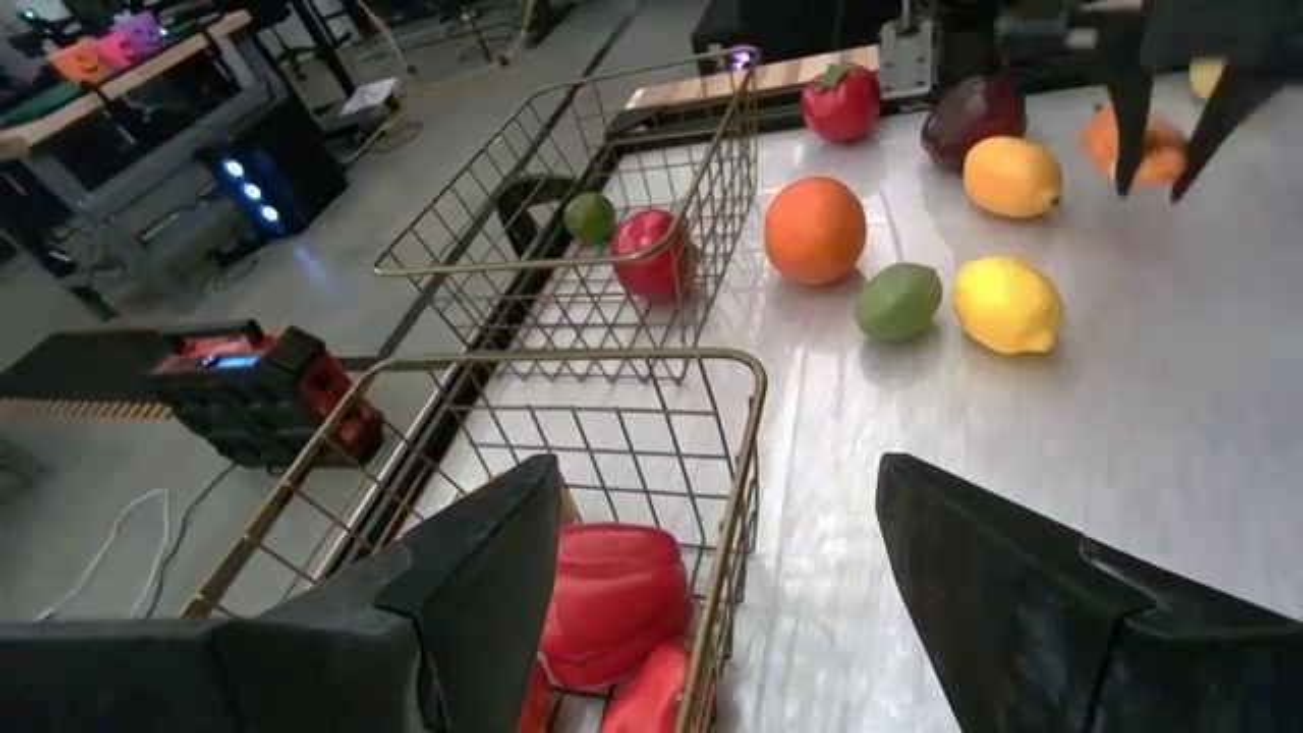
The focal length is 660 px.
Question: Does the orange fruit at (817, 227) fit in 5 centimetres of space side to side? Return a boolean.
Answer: False

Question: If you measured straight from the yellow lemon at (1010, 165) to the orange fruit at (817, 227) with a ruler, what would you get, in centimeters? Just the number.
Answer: 14.2

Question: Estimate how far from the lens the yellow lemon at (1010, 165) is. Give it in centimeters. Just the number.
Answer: 45.1

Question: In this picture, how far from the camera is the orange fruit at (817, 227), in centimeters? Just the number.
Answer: 44.6

